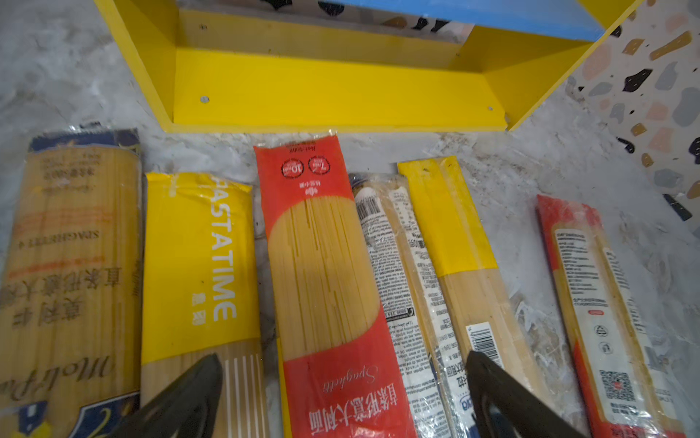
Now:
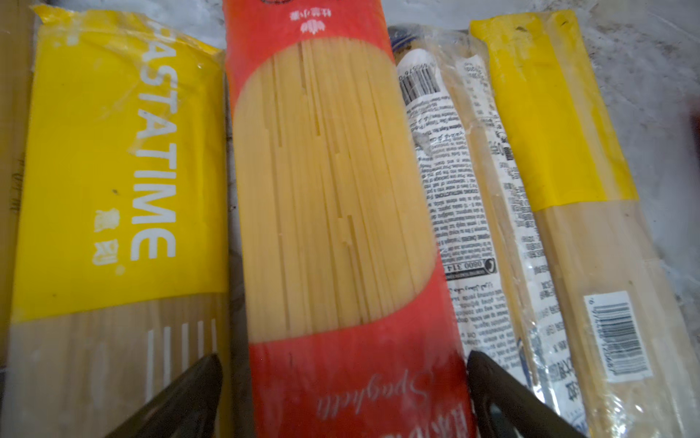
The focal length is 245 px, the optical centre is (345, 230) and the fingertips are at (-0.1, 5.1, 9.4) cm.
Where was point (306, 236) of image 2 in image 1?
[313, 303]
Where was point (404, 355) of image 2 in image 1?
[363, 358]
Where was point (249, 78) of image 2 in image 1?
[278, 219]
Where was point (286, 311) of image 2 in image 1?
[304, 342]
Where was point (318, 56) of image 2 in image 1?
[315, 206]
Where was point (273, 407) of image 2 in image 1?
[298, 391]
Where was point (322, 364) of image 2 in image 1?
[322, 366]
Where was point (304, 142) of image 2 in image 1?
[310, 253]
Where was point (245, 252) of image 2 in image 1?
[279, 313]
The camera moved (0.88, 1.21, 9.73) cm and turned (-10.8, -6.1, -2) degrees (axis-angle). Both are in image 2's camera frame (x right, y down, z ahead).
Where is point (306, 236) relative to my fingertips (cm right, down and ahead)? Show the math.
In image 1: (313, 303)
Lens distortion: small
Without the rotation = (313, 303) rotated by (10.8, 6.1, 2) degrees = (338, 254)
Parallax in x = 338 − 306 = 32 px
Pixels from centre = 338 − 345 = -7 px
Depth = (focal length × move right − pixels from centre × move ahead) / parallax = (245 × 0.88 − (-7) × 9.73) / 32 = (215.6 − (-68.11)) / 32 = 283.71 / 32 = 8.9 cm
Right of the camera = (x − centre x) × depth / focal length = (306 − 345) × 8.9 / 245 = -1.4 cm
Down from the camera = (y − centre y) × depth / focal length = (236 − 230) × 8.9 / 245 = 0.2 cm
From the fingertips = (right, down, depth) − fingertips = (-1.4, 0.2, 8.9) − (-0.1, 5.1, 9.4) = (-1.3, -4.9, -0.5) cm
If I closed now, would that point be between the fingertips? no
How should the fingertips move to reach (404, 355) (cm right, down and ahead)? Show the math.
In image 1: (363, 358)
Lens distortion: small, but non-square pixels can throw off triangulation
Estimated depth ≈ 7.9 cm
Right of the camera ≈ 1.9 cm
Down from the camera ≈ 3.8 cm
From the fingertips = (right, down, depth) − fingertips = (1.9, 3.8, 7.9) − (-0.1, 5.1, 9.4) = (2.0, -1.3, -1.5) cm
If I closed now, would that point be between the fingertips? no
